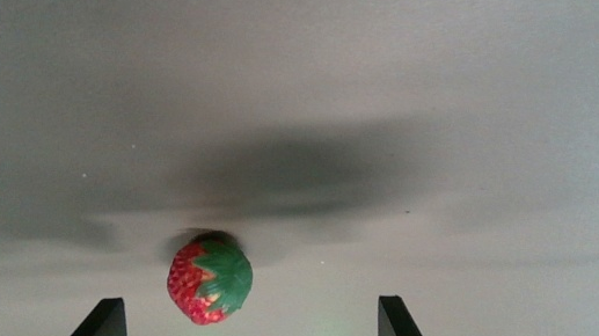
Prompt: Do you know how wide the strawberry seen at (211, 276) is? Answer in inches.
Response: 1.2 inches.

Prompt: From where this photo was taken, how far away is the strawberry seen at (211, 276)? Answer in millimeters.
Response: 166 millimeters.

